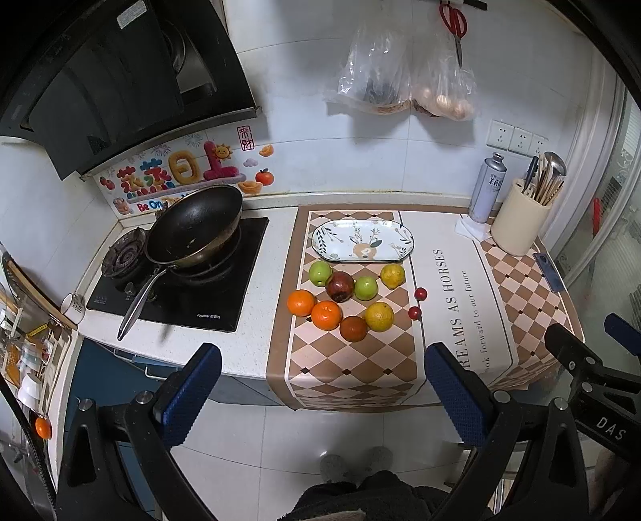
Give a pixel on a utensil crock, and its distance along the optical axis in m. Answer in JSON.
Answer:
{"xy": [520, 223], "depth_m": 0.529}

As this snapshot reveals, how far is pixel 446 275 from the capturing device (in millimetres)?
590

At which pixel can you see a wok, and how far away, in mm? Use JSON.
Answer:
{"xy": [194, 227], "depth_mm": 691}

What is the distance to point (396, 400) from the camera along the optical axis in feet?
1.83

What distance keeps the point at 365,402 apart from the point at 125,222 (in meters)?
1.24

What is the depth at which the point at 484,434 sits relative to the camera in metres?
0.06

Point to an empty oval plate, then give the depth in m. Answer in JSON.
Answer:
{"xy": [363, 240], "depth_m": 0.681}

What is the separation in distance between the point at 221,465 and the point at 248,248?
1.14 meters

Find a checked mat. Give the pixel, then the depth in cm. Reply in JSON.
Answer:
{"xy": [353, 361], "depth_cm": 47.9}

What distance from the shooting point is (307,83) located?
49.9 centimetres

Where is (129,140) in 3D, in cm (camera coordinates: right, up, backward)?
(-60.3, 41.2, -50.7)

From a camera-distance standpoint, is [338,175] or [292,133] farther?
[338,175]

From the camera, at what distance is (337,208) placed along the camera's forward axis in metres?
0.79

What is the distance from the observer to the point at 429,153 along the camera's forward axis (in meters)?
0.64

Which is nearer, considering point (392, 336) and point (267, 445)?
point (392, 336)

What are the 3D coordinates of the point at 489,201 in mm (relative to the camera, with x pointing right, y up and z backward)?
(538, 227, -633)

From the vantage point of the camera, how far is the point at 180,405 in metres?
0.07

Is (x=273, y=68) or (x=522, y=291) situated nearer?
(x=273, y=68)

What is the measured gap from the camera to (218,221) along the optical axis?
0.69 m

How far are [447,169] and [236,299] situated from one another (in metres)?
0.74

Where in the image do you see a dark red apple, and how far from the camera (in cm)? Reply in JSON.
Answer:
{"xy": [339, 285], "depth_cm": 53.2}

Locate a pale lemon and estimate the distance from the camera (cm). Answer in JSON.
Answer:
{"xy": [392, 276], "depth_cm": 55.6}

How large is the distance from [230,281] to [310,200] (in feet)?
1.24
